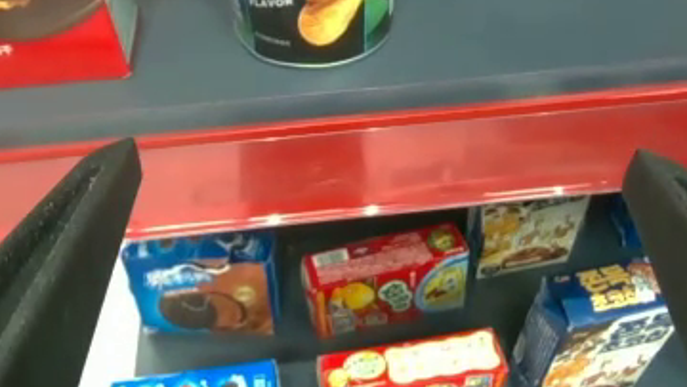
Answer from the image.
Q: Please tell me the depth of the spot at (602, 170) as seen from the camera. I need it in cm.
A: About 24.2 centimetres.
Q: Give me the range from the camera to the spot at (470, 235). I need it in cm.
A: About 58.0 centimetres.
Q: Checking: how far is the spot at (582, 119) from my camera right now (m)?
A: About 0.231 metres.
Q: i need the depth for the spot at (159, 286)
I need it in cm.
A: About 54.1 centimetres.
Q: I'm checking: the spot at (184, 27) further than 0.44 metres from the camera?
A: No.
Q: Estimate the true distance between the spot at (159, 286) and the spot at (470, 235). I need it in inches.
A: About 11.2 inches.
